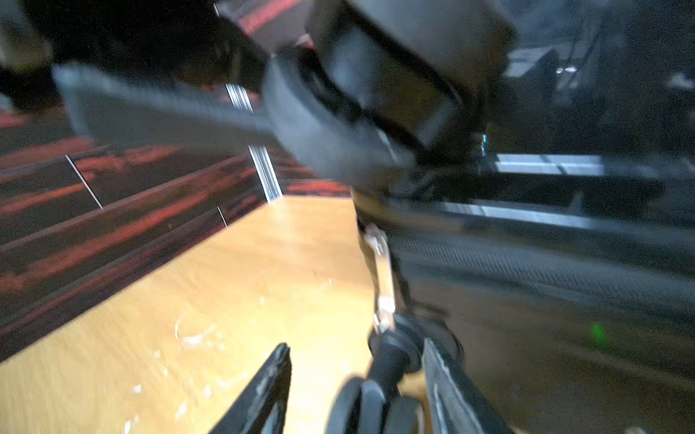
whats closer to the camera the spot at (x=352, y=75) or the spot at (x=231, y=250)
Answer in a sentence. -> Of the spot at (x=352, y=75) and the spot at (x=231, y=250), the one in front from the camera's view is the spot at (x=352, y=75).
Which is farther from the spot the photo was taken from, the spot at (x=620, y=260) or the spot at (x=433, y=303)? Answer in a sentence. -> For the spot at (x=620, y=260) versus the spot at (x=433, y=303), the deeper object is the spot at (x=433, y=303).
Could you estimate how far the spot at (x=275, y=266) is from the camera? Answer in a sentence. -> The spot at (x=275, y=266) lies at roughly 0.464 metres from the camera.
